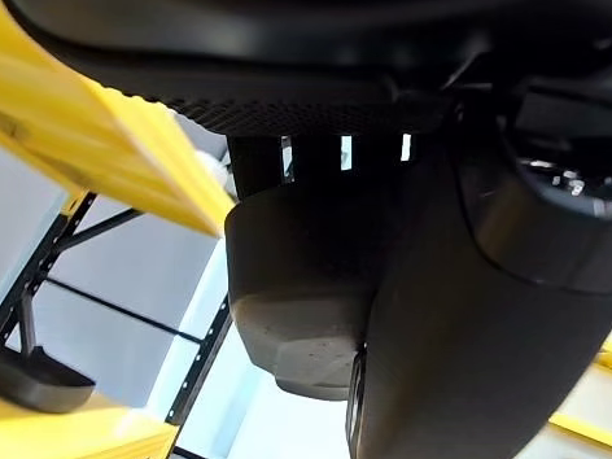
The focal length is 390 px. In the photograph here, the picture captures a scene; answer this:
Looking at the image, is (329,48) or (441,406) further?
(441,406)

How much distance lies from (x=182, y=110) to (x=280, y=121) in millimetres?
19

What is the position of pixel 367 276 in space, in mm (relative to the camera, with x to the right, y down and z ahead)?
(14, 11, 89)

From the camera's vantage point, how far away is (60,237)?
0.90 m

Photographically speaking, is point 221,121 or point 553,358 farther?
point 221,121

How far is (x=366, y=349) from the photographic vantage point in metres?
0.09

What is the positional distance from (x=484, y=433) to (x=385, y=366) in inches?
0.93

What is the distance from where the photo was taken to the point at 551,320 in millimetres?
58

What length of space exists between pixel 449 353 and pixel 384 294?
0.02 m

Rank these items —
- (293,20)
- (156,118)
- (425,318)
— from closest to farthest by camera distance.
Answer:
(293,20) → (425,318) → (156,118)

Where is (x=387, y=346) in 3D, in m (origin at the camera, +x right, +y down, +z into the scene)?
(0.016, 0.024, 0.078)

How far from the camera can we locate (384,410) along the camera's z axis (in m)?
0.09

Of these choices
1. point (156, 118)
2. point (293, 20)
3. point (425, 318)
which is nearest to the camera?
point (293, 20)

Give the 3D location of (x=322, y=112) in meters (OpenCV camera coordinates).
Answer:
(0.003, -0.022, 0.074)

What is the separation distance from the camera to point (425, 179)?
0.221 feet

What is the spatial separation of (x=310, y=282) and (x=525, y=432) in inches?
2.13

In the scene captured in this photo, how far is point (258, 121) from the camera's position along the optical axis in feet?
0.27

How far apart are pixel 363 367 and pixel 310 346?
0.01m

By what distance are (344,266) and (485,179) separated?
45 mm

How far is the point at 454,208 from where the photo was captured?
0.06 meters

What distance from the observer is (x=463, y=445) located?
81 mm

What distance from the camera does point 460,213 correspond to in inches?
2.28
